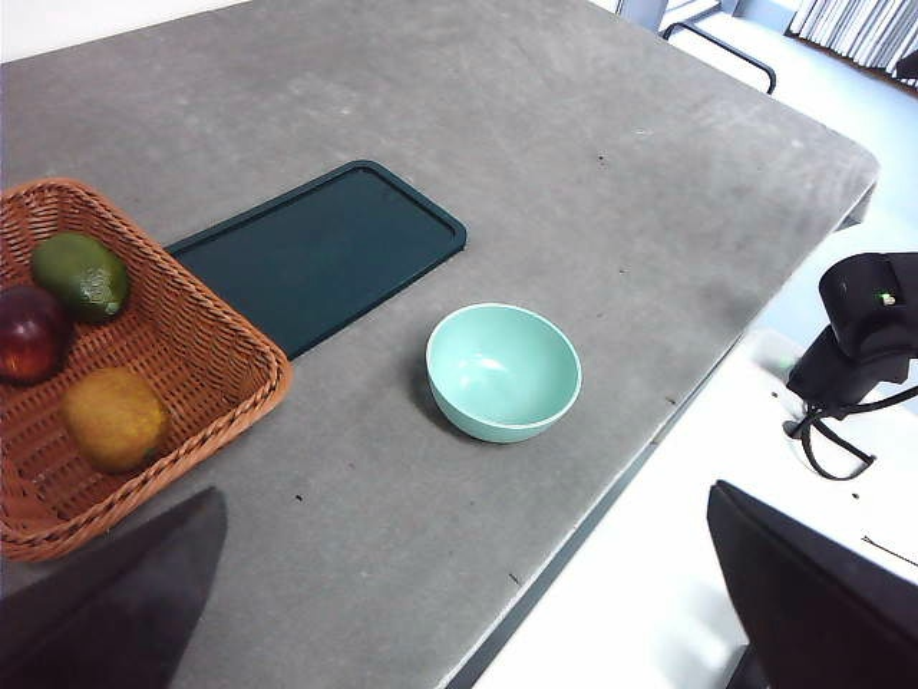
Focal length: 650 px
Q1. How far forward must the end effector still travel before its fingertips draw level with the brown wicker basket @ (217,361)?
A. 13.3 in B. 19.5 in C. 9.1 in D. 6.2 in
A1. A.

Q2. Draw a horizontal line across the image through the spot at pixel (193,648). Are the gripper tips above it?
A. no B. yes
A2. B.

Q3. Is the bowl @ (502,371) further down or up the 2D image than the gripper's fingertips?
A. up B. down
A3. A.

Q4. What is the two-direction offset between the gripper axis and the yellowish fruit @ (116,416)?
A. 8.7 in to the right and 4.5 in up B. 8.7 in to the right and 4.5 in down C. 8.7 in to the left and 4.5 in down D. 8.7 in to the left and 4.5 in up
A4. C.

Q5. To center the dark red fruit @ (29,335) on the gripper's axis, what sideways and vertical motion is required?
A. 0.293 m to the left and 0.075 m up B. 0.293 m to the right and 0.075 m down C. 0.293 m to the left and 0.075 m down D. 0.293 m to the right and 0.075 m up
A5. C.

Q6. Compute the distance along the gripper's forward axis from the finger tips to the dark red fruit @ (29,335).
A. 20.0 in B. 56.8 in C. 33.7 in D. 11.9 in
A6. D.

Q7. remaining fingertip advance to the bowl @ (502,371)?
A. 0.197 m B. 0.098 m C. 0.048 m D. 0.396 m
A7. D.

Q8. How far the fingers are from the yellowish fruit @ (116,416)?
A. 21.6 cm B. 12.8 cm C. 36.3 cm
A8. C.

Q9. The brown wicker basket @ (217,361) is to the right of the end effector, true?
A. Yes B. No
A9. B.

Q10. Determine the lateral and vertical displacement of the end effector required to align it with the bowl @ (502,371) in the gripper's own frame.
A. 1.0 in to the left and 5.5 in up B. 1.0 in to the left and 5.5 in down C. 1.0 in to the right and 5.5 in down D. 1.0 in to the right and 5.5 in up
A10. C.

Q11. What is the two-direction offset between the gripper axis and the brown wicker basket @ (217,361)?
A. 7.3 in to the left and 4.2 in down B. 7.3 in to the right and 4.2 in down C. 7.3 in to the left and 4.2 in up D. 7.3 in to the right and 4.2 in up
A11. A.

